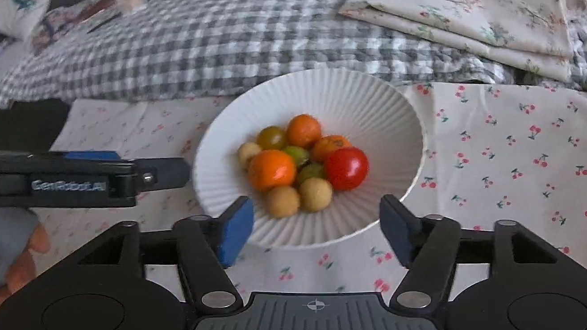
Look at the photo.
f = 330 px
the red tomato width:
0.04 metres
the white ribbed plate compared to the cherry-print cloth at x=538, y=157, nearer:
The cherry-print cloth
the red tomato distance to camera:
0.27 metres
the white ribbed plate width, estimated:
0.21 metres
